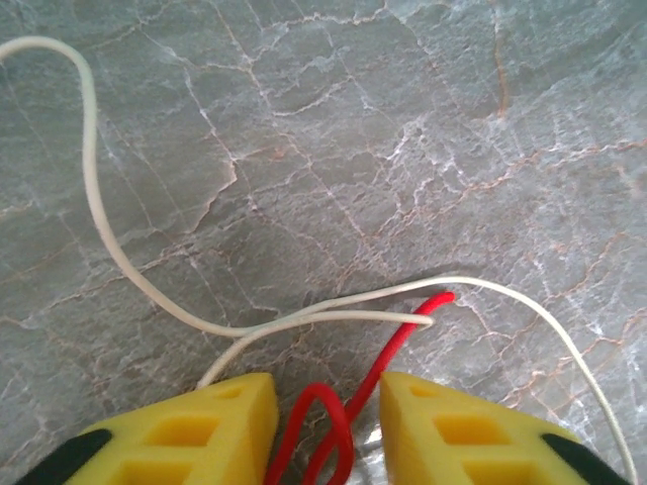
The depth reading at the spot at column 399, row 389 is 81 mm.
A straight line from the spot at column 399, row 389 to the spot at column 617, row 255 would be 91 mm long.
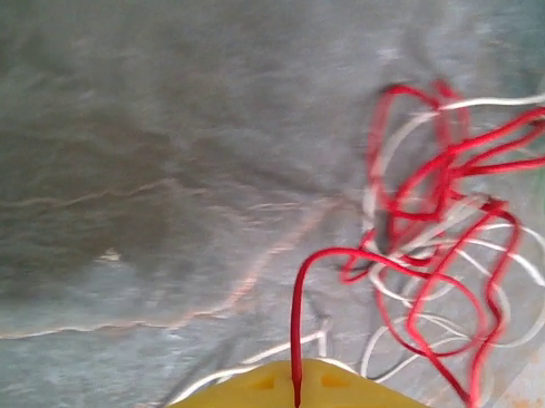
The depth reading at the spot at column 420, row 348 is 238 mm.
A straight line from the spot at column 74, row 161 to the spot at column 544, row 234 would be 297 mm long.
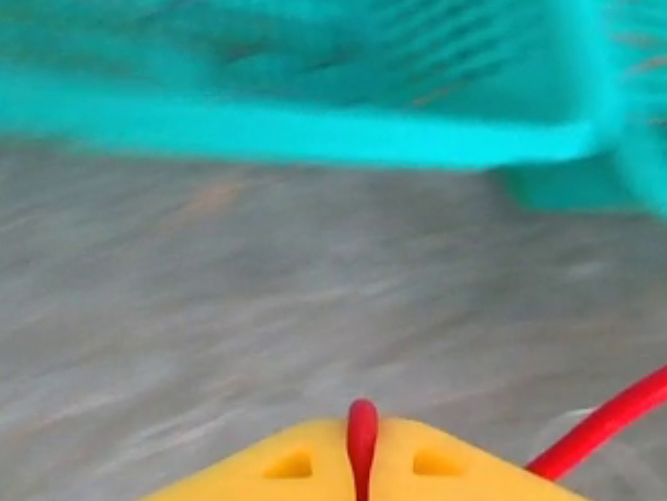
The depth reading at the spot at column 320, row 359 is 348 mm.
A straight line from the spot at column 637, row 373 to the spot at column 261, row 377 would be 210 mm long.
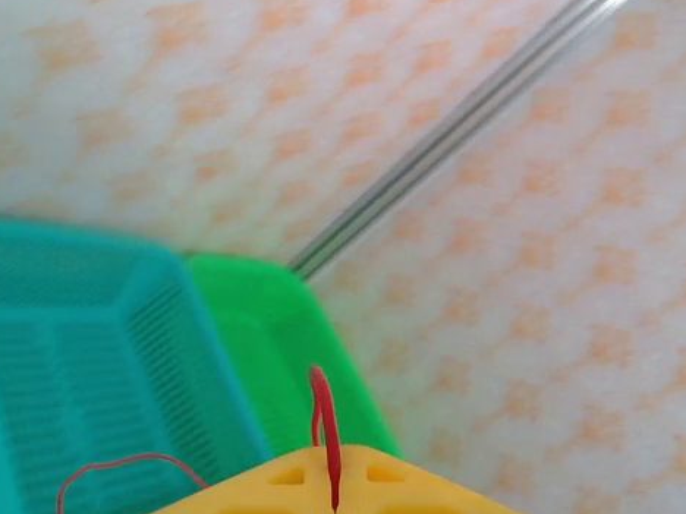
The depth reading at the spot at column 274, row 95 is 608 mm.
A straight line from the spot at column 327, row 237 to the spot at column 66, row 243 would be 398 mm long.
